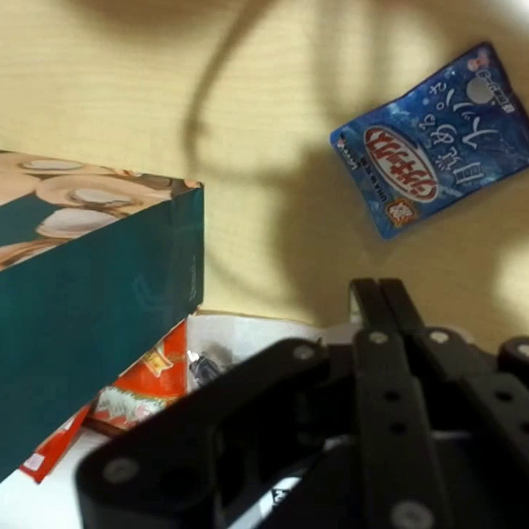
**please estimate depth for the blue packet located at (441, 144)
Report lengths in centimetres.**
about 36.2 cm

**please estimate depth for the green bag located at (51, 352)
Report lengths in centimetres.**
about 28.4 cm

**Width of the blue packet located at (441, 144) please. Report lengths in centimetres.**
about 8.3 cm

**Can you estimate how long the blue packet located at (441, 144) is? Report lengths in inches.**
about 4.7 in

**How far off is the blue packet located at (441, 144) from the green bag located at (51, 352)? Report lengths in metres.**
about 0.273 m

